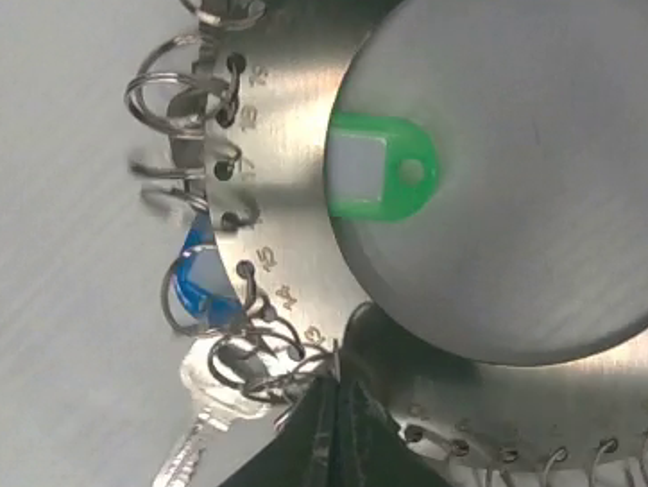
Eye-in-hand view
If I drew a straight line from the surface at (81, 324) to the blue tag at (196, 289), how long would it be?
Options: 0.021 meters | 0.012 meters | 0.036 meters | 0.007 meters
0.036 meters

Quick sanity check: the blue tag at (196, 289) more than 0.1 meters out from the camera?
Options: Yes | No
Yes

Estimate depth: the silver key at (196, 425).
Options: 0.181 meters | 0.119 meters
0.181 meters

